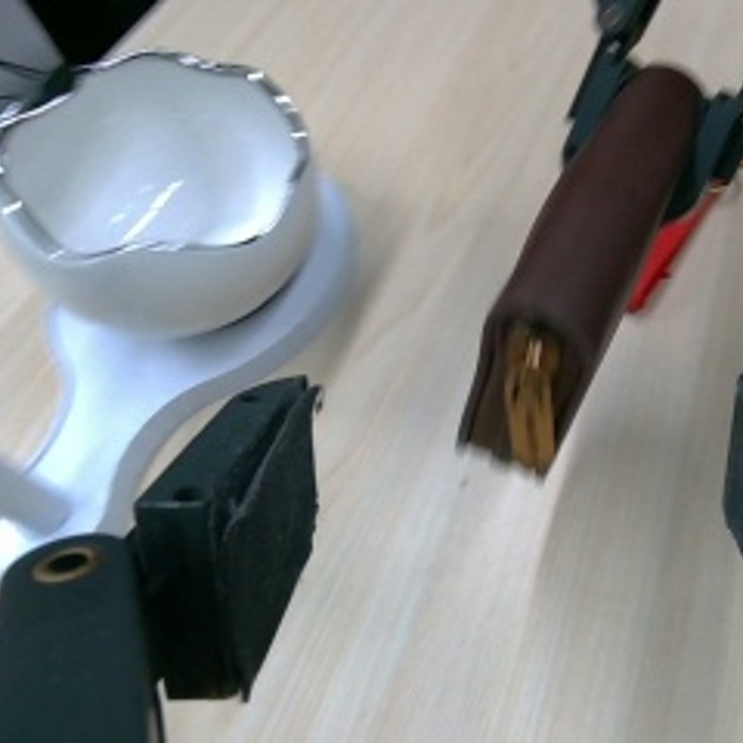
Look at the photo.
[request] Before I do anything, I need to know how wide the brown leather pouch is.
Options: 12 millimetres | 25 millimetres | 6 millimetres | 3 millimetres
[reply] 25 millimetres
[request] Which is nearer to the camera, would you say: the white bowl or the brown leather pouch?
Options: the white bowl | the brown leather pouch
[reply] the brown leather pouch
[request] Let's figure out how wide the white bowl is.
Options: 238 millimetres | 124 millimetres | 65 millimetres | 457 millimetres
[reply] 124 millimetres
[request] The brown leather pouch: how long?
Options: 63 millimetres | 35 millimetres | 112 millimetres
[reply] 112 millimetres
